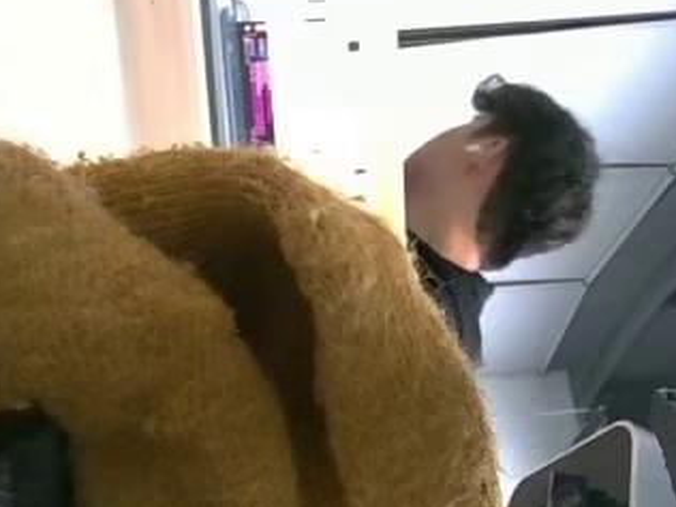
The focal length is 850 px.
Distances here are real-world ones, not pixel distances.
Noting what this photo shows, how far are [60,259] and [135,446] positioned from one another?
2.0cm

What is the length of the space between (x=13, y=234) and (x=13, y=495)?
0.088 ft

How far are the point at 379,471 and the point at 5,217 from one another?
0.152ft

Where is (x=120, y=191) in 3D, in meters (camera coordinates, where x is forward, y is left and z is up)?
(0.096, 0.025, 0.007)

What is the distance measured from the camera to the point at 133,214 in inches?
3.76

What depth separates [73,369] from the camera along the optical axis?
0.264 ft

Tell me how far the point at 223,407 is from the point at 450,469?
0.079 ft

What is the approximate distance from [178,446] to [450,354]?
0.030m

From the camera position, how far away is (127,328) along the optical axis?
8.1 cm

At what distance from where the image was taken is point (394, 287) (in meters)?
0.087

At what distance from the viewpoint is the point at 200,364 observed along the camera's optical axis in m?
0.084

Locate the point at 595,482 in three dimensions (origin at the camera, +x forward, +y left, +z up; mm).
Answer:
(164, -51, -45)

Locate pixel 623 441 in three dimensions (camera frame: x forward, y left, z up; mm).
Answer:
(163, -55, -37)

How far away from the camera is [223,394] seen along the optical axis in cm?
8.5

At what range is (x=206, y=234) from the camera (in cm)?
9.5

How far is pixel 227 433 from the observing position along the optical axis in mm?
85

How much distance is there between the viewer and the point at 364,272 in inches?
3.35
